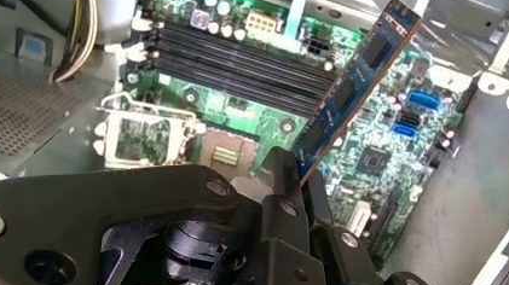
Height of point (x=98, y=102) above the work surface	3.0 cm
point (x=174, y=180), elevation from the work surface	25.6 cm
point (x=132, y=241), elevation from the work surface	27.4 cm
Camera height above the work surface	35.2 cm
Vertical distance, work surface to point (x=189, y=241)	26.2 cm
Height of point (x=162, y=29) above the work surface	1.6 cm
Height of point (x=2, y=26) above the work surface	0.0 cm
